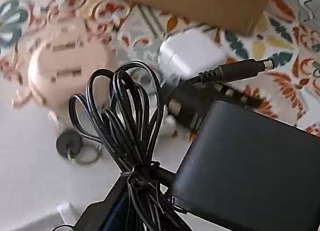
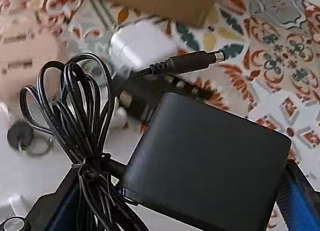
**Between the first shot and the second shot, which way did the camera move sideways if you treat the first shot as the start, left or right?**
Right.

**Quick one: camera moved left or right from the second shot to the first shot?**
Left.

